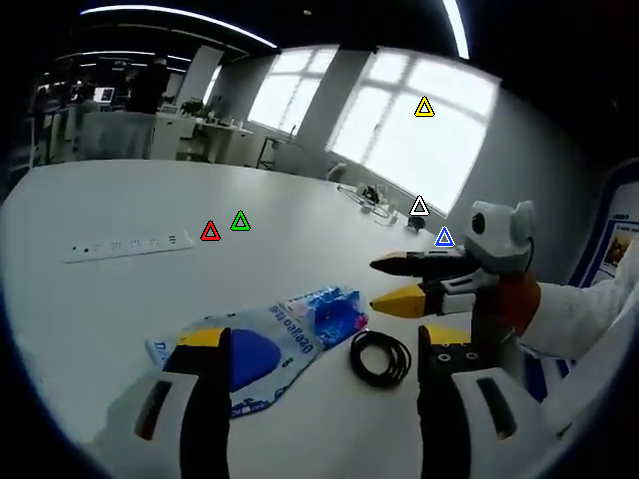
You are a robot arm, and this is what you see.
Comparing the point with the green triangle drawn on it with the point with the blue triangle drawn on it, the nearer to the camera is the point with the green triangle drawn on it.
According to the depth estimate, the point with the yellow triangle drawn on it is 71.7 in from the camera.
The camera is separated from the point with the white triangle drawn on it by 79.0 in.
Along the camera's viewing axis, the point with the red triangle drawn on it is 16.7 in out.
